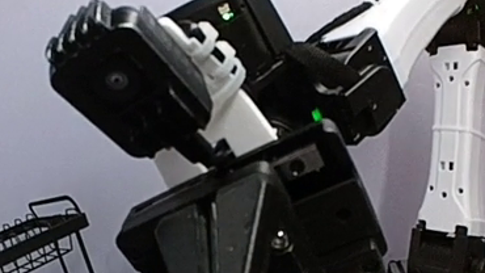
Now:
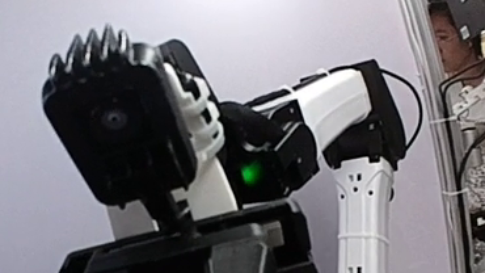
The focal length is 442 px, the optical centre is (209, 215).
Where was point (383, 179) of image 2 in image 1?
[481, 69]
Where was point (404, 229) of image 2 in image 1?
out of view
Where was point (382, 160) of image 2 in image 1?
[480, 49]
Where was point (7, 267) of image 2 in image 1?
[89, 161]
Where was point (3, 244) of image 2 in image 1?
[85, 139]
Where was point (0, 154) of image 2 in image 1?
hidden
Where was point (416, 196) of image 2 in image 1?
out of view
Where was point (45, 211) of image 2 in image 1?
hidden
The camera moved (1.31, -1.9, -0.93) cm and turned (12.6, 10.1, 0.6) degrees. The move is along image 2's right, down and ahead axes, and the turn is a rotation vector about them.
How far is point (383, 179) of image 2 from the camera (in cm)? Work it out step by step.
Match in image 1: (481, 69)
Lens distortion: too large to triangulate
Depth by eye ~ 45.6 cm
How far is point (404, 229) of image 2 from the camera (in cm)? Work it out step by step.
Match in image 1: out of view, so can't triangulate
Depth by eye ~ 64.2 cm
